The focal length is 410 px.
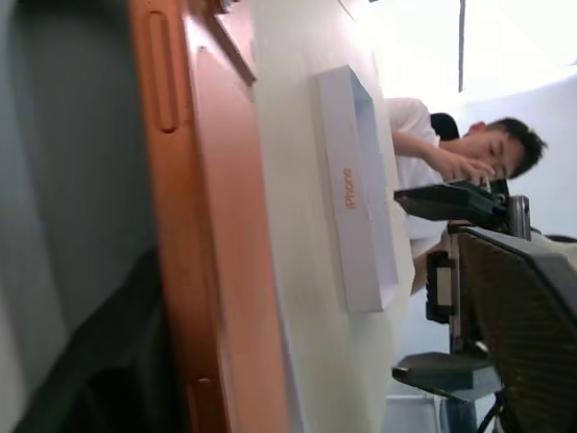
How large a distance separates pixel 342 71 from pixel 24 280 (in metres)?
0.294

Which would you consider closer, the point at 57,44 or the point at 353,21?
the point at 57,44

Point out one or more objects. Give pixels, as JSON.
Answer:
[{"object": "seated person", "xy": [466, 151]}]

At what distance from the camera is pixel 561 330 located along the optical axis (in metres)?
0.060

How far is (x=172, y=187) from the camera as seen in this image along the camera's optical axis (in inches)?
2.50

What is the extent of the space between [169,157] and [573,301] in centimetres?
6.6

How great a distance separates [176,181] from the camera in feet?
0.208

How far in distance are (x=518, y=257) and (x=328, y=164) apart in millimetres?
252

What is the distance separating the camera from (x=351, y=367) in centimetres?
31.0

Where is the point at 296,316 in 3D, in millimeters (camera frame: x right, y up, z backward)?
(5, -55, -227)

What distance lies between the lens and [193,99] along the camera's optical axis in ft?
0.213

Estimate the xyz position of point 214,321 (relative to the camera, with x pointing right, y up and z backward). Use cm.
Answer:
(-1.2, -1.7, -6.5)

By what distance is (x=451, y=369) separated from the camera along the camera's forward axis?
16.2cm

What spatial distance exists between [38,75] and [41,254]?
3.6cm

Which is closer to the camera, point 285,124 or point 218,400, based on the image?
point 218,400

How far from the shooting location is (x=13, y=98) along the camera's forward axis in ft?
0.256

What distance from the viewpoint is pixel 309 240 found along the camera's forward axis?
26.3cm

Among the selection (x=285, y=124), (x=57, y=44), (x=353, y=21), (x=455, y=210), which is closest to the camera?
(x=57, y=44)
